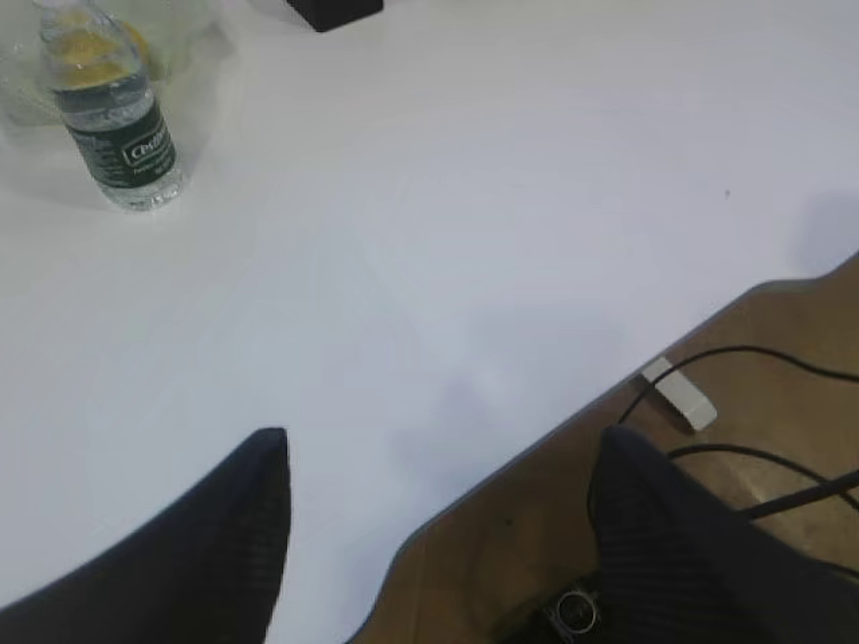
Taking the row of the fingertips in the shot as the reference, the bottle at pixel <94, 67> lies above it.
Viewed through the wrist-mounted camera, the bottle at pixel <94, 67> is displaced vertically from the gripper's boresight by 60 mm up.
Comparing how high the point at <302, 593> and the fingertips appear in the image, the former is lower.
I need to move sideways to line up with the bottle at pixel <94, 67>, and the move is 204 mm left.
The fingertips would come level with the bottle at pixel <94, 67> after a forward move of 317 mm.
